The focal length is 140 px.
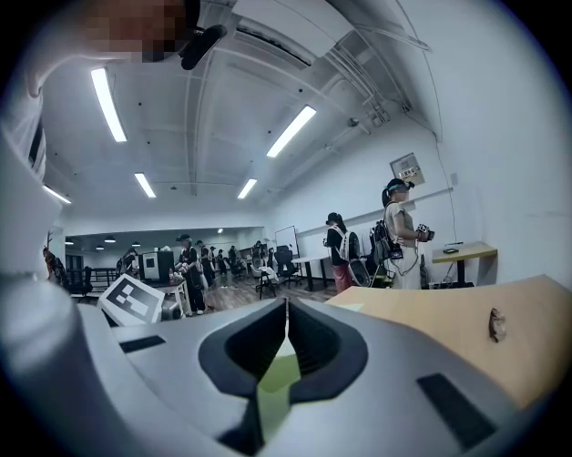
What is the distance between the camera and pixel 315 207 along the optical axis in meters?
3.64

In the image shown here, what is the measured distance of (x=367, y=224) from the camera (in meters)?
2.57

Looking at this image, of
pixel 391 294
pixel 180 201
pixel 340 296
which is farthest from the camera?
pixel 180 201

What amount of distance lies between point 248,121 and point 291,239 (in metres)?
3.41

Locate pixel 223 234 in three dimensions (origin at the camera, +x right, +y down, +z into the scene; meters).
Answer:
(-2.793, 0.266, 5.832)

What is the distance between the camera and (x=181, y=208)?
4.30m

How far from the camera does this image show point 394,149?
6.250 ft

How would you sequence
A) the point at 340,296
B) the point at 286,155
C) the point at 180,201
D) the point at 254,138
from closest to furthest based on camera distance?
the point at 340,296, the point at 254,138, the point at 286,155, the point at 180,201

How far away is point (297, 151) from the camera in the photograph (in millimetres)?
3196

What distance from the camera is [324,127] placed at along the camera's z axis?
243.5cm

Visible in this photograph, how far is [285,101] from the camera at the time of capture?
6.192 ft

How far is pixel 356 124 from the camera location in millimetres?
1846

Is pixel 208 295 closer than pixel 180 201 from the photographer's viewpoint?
Yes

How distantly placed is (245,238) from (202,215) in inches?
83.05

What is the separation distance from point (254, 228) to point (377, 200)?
4.83 m

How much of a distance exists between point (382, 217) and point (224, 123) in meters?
3.55

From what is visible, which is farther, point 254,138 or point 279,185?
point 279,185

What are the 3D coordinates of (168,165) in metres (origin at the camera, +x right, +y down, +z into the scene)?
(-3.123, -1.694, 2.817)

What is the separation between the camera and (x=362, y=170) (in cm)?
249.9

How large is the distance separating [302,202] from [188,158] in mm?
3350

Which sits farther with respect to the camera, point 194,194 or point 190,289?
point 194,194

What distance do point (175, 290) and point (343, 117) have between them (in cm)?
416.6

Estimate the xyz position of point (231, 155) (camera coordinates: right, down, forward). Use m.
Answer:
(-1.393, -1.889, 3.155)
